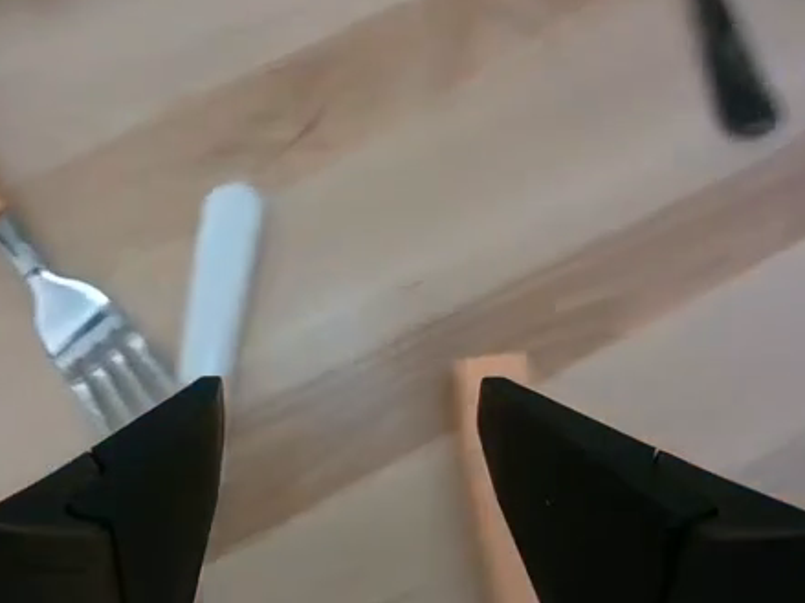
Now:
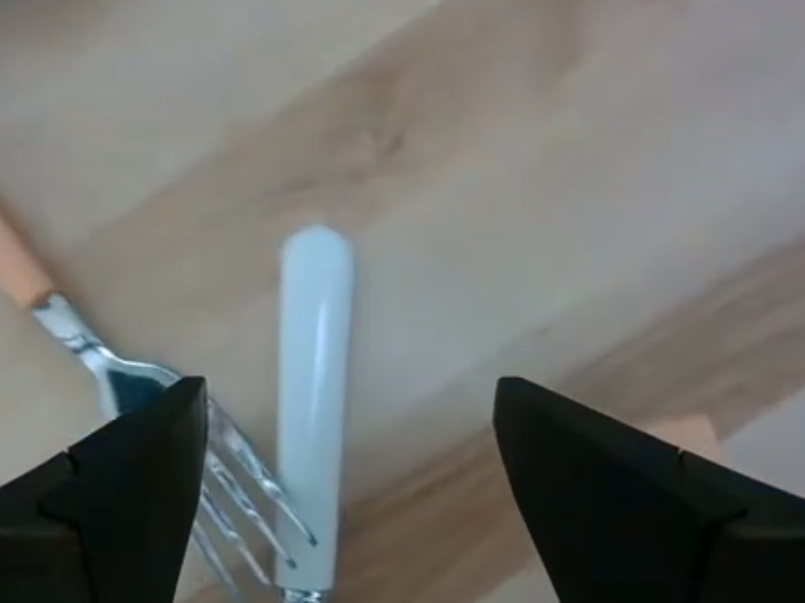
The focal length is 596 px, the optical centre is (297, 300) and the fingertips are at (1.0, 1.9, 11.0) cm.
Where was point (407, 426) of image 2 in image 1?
[292, 351]
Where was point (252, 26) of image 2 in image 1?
[205, 20]
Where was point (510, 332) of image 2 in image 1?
[386, 282]
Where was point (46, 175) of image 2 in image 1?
[12, 119]
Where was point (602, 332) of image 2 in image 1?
[460, 289]
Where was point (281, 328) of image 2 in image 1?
[196, 261]
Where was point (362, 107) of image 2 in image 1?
[286, 94]
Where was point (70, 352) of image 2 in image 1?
[12, 265]
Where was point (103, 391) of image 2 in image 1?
[38, 304]
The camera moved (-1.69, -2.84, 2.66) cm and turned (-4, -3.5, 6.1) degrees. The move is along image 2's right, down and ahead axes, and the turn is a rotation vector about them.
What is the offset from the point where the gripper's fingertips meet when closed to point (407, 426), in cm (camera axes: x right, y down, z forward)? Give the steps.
Same point in image 1: (292, 351)
Lens distortion: small
With the camera's turn undone = (292, 351) rotated by (4, 3.5, -6.1) degrees = (332, 308)
Parallax in y = 308 - 426 = -118 px
Pixels from centre = 308 - 300 = 8 px
Depth = (focal length * move down - pixels from centre * move ahead) / parallax = (596 * (-2.84) - 8 * 2.66) / (-118) = (-1692.64 - 21.28) / (-118) = -1713.92 / (-118) = 14.5 cm
Right of the camera = (x - centre x) * depth / focal length = (407 - 297) * 14.5 / 596 = 2.7 cm
Down from the camera = (y - centre y) * depth / focal length = (426 - 300) * 14.5 / 596 = 3.1 cm
Offset = (right, down, depth) - fingertips = (2.7, 3.1, 14.5) - (1.0, 1.9, 11.0) = (1.7, 1.2, 3.5) cm
Would the fingertips close on that exact spot? no
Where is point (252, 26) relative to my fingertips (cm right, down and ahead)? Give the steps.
Same point in image 1: (205, 20)
Lens distortion: small
With the camera's turn undone = (205, 20) rotated by (4, 3.5, -6.1) degrees = (207, -20)
Parallax in y = -20 - 26 = -46 px
Pixels from centre = -20 - 300 = -320 px
Depth = (focal length * move down - pixels from centre * move ahead) / parallax = (596 * (-2.84) - (-320) * 2.66) / (-46) = (-1692.64 - (-851.2)) / (-46) = -841.44 / (-46) = 18.3 cm
Right of the camera = (x - centre x) * depth / focal length = (252 - 297) * 18.3 / 596 = -1.4 cm
Down from the camera = (y - centre y) * depth / focal length = (26 - 300) * 18.3 / 596 = -8.4 cm
Offset = (right, down, depth) - fingertips = (-1.4, -8.4, 18.3) - (1.0, 1.9, 11.0) = (-2.4, -10.3, 7.3) cm
Would the fingertips close on that exact spot? no
